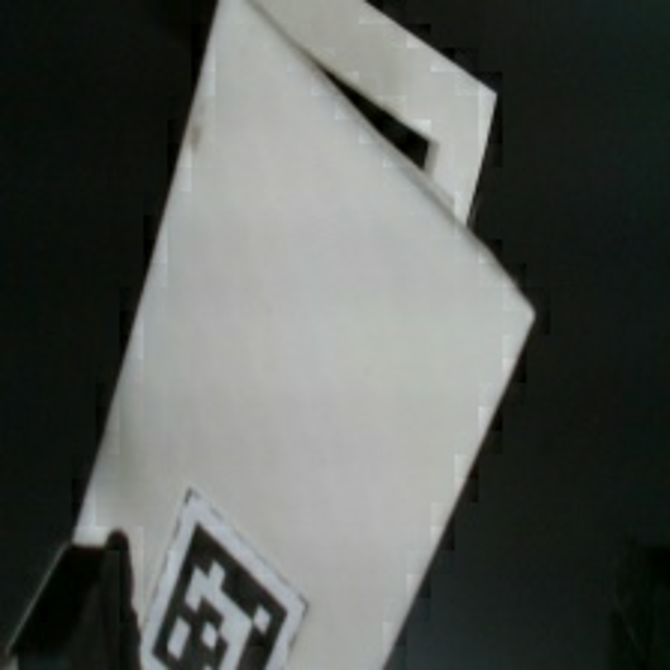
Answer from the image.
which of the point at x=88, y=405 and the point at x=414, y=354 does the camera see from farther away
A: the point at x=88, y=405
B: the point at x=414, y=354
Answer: A
